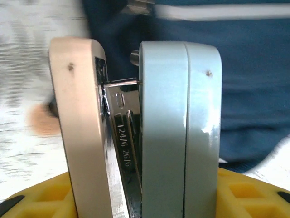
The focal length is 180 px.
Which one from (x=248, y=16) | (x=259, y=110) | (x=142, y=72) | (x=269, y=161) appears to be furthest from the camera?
(x=269, y=161)

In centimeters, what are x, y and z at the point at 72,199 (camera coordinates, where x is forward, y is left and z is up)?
(6.0, 2.6, -3.1)

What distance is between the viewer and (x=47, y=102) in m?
0.209

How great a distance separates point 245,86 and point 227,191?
0.127 meters

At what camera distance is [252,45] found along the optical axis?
15.1 cm

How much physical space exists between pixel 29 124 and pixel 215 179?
0.214 metres

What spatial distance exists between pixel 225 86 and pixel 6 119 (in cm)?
23.8

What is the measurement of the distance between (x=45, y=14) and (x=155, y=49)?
0.718 feet

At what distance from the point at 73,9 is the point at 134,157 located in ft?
0.735

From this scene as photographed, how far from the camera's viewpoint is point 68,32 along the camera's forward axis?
8.52 inches

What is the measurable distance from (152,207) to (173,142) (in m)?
0.026

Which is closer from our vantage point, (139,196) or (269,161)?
(139,196)

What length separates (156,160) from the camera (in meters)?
0.061

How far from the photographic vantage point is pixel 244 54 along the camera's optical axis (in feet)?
0.500

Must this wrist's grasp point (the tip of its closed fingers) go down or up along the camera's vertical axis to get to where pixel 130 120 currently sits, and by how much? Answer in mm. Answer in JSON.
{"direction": "up", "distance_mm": 30}

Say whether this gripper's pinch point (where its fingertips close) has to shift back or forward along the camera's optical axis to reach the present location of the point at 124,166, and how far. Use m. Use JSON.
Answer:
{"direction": "back", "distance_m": 0.023}

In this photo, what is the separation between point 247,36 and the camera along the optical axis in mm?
149

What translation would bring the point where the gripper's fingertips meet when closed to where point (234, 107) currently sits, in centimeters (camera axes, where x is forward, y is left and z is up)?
(7.7, -8.4, 3.6)

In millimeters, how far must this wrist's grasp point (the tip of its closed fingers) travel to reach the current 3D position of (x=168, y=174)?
35

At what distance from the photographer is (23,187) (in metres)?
0.200

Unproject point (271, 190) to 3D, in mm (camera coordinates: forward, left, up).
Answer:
(63, -45, -29)

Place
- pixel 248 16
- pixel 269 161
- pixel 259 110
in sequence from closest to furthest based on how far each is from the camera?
pixel 248 16
pixel 259 110
pixel 269 161

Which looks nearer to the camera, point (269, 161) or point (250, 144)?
point (250, 144)

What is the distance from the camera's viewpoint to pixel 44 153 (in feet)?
0.676

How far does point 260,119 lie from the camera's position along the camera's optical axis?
18.1cm

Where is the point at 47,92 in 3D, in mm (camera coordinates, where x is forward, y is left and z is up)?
(209, 118, 20)

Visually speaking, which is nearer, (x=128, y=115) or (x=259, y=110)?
(x=128, y=115)
